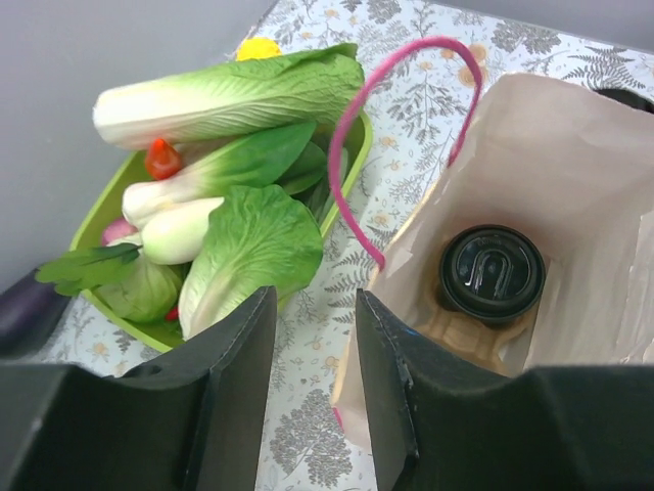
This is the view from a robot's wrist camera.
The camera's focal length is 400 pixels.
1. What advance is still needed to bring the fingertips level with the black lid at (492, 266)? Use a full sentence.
Ignoring sideways offset, the black lid at (492, 266) is ahead of the fingertips along the tool axis by 131 millimetres.
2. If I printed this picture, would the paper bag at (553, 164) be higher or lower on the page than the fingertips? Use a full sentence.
In the picture, the paper bag at (553, 164) appears higher than the fingertips.
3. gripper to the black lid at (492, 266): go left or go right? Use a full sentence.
Measured against the claw, the black lid at (492, 266) lies right.
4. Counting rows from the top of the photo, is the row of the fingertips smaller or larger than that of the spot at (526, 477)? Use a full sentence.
The row number is smaller for the fingertips.
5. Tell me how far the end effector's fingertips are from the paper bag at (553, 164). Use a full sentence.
The Euclidean distance from the gripper fingertips to the paper bag is 218 millimetres.
